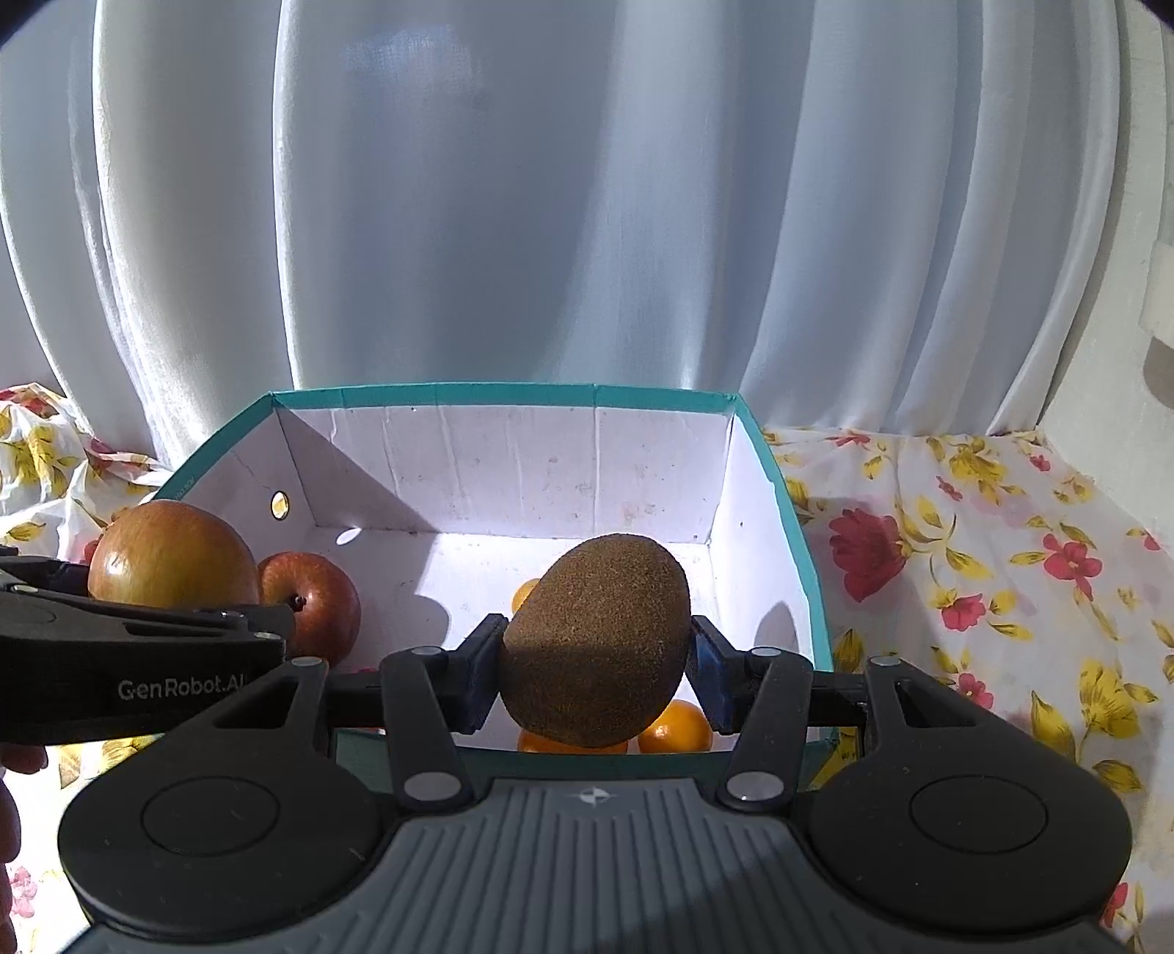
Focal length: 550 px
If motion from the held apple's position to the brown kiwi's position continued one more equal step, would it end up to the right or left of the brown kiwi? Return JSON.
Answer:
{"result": "right"}
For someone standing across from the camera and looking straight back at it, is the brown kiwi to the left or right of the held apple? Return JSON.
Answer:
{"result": "left"}
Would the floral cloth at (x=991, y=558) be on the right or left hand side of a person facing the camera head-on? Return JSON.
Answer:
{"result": "left"}
